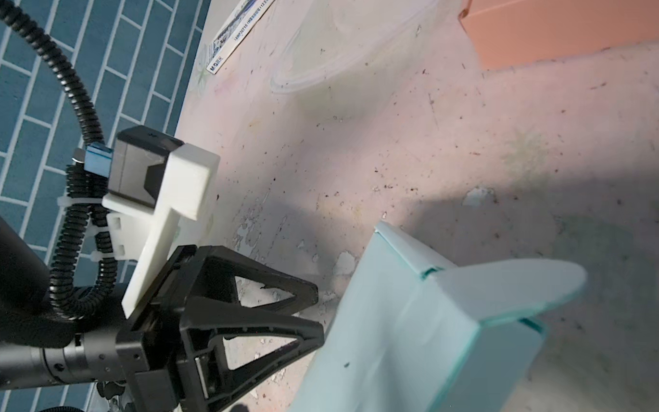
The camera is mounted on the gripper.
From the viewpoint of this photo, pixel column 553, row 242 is 7 inches away.
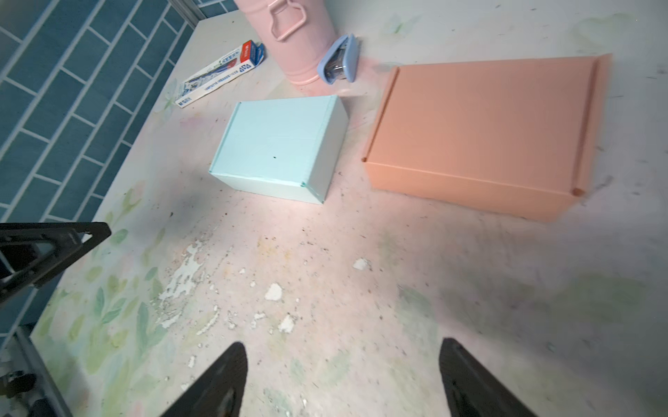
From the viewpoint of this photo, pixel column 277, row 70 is 15 inches away.
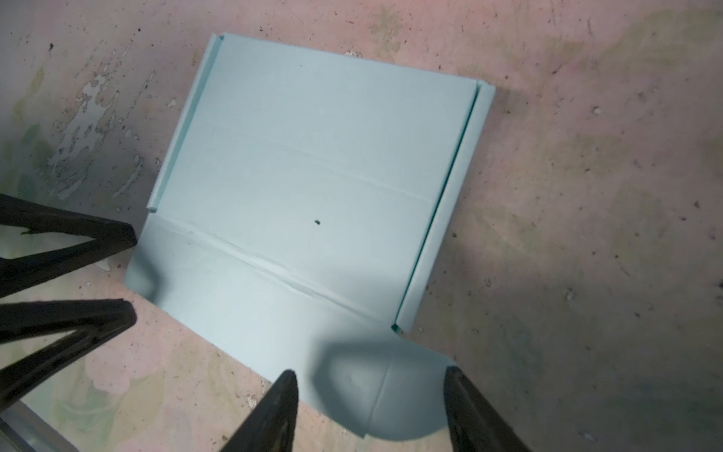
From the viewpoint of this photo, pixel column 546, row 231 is 5 inches away.
